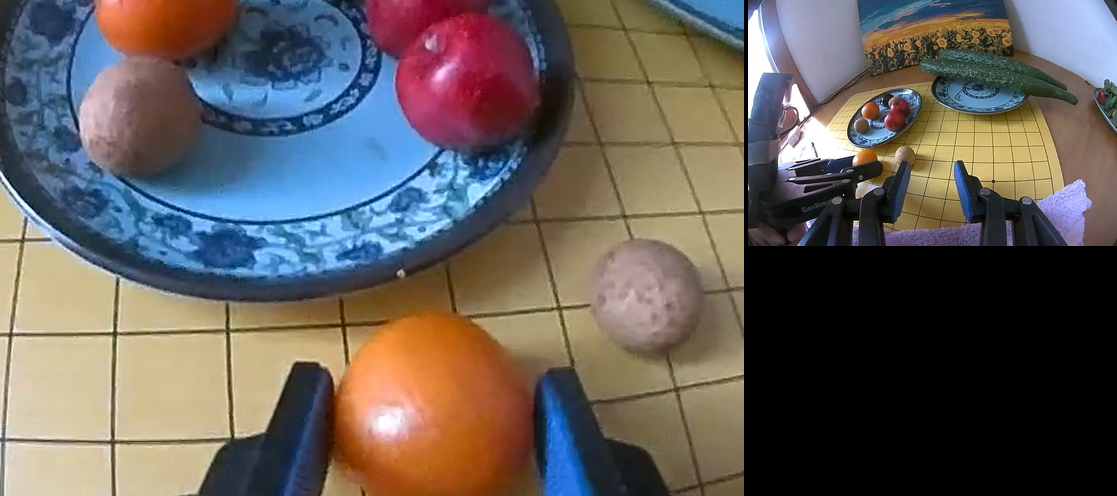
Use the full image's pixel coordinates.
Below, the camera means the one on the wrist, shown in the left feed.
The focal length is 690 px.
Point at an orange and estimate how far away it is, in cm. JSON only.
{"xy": [433, 414], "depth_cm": 10.2}
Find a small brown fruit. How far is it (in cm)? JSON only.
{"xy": [646, 296], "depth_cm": 13.2}
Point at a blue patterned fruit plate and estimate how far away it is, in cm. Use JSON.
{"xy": [279, 228], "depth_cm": 14.2}
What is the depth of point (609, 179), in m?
0.172
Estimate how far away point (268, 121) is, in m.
0.157
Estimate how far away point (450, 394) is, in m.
0.104
